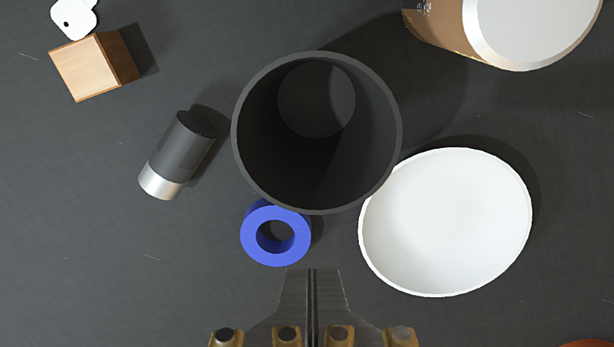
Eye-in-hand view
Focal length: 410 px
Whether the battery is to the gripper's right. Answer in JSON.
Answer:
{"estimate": false}
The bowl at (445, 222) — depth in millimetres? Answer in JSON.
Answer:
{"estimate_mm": 336}
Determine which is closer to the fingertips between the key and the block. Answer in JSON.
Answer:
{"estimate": "block"}
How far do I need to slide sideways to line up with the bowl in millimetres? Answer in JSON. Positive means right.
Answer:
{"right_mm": 112}
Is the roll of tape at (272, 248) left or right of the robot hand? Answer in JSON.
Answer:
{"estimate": "left"}
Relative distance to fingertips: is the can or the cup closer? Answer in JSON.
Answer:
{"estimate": "can"}
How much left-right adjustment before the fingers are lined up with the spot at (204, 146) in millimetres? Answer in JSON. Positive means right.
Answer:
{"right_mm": -75}
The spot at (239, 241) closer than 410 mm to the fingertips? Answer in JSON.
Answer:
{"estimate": true}
